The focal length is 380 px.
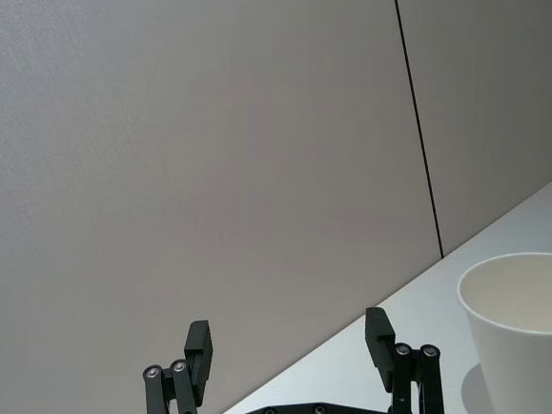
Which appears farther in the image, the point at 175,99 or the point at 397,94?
the point at 397,94

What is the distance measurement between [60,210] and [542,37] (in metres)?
0.667

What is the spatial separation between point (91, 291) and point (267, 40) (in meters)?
0.263

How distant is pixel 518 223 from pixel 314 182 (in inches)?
13.60

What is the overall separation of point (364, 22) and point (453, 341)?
339 mm

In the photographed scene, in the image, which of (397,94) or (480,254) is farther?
(480,254)

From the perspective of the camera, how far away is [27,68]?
0.255 metres

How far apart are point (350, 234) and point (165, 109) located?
23.6 centimetres

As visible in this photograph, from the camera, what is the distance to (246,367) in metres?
0.377

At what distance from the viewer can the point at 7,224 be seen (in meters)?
0.261

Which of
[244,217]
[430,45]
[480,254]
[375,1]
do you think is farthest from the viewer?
[480,254]

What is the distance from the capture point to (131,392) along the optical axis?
0.322 metres

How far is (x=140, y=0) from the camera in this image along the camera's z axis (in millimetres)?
285

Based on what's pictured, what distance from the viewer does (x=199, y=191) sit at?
32.8 cm

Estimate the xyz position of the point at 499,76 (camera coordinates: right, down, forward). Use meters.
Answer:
(0.307, -0.179, 0.511)

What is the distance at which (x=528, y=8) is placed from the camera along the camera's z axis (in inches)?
20.52

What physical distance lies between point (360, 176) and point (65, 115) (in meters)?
0.289

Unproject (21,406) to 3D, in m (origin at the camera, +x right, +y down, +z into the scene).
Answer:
(-0.192, 0.151, 0.281)

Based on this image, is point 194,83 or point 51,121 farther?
point 194,83

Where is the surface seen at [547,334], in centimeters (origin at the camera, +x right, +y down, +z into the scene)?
(15.1, 7.1, 20.9)

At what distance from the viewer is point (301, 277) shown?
395mm

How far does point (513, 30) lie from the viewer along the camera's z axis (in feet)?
1.677

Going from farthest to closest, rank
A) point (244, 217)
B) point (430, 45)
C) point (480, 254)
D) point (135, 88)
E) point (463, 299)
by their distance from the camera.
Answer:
point (480, 254), point (430, 45), point (244, 217), point (135, 88), point (463, 299)
